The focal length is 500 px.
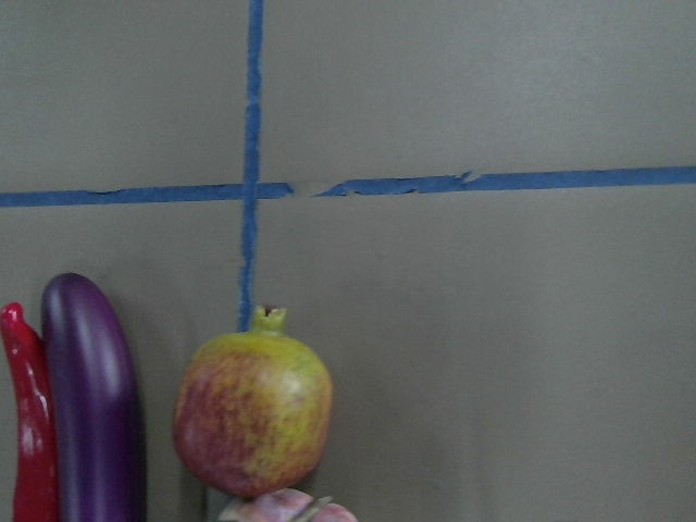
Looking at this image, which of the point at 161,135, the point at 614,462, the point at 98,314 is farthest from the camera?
the point at 161,135

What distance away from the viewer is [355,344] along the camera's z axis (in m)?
0.28

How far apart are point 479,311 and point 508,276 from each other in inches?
1.01

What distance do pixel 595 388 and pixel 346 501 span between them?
14.5 cm

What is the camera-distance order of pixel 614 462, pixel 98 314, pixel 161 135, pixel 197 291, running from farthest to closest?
1. pixel 161 135
2. pixel 197 291
3. pixel 98 314
4. pixel 614 462

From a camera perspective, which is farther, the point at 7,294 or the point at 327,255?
the point at 7,294

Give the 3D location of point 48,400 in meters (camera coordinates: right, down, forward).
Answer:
(-0.165, 0.078, 0.275)

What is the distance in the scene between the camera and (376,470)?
0.887 ft

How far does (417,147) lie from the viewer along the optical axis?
11.90 inches

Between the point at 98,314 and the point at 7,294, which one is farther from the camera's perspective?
the point at 7,294

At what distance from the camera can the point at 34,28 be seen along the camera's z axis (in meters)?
0.36

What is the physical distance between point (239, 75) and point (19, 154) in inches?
6.33

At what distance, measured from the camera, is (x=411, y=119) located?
30.6 centimetres

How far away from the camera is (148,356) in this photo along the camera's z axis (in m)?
0.30

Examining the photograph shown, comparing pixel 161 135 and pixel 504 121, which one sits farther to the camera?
pixel 161 135

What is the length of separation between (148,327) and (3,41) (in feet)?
0.80

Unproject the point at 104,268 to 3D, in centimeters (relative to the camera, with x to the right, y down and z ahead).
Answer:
(-15.3, 0.5, 31.5)

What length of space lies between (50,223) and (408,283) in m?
0.23

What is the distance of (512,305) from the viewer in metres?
0.28

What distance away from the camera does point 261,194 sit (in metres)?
0.31

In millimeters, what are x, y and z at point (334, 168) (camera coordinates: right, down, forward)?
(-9, -56, 307)

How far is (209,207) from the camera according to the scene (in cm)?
31.3

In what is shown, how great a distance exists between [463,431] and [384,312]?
0.08m
